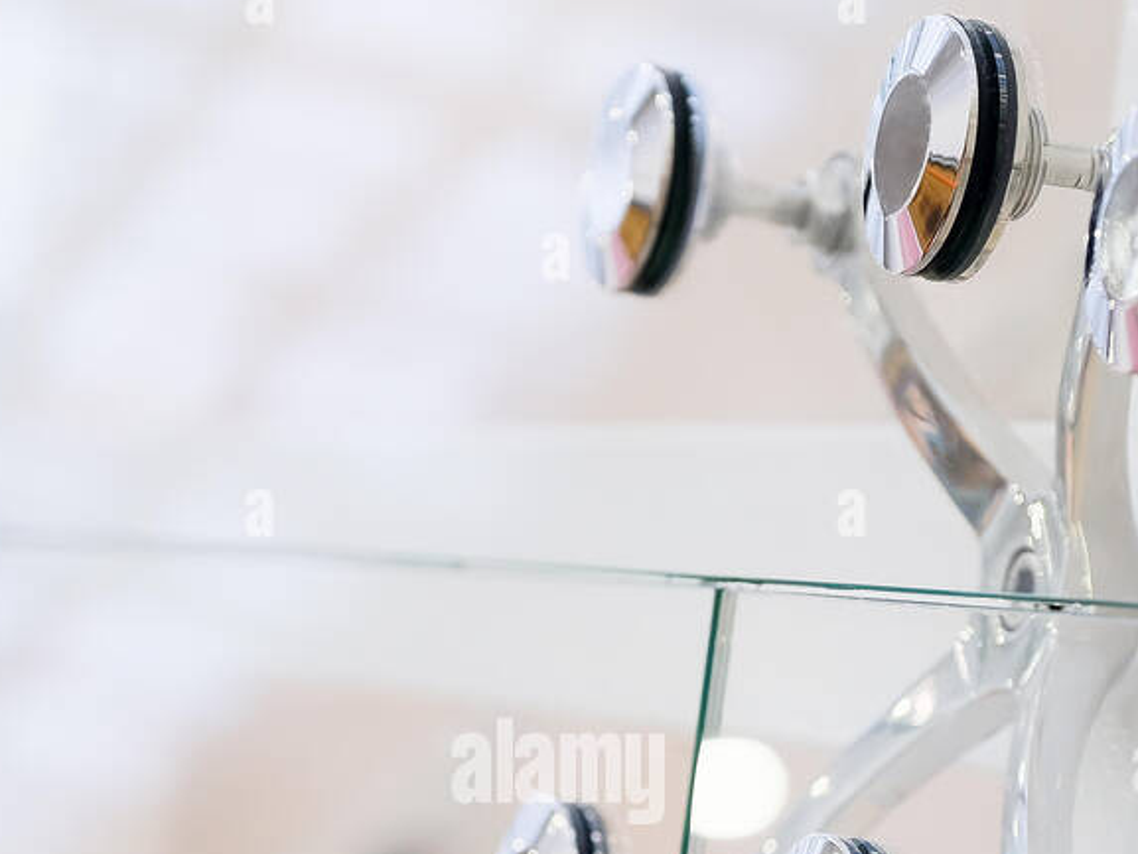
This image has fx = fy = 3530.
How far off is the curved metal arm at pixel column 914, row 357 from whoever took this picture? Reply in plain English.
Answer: Roughly 36.2 inches.
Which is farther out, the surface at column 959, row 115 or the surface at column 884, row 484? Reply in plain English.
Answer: Looks like the surface at column 884, row 484.
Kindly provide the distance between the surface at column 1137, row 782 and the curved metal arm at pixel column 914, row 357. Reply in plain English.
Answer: Roughly 4.9 inches.
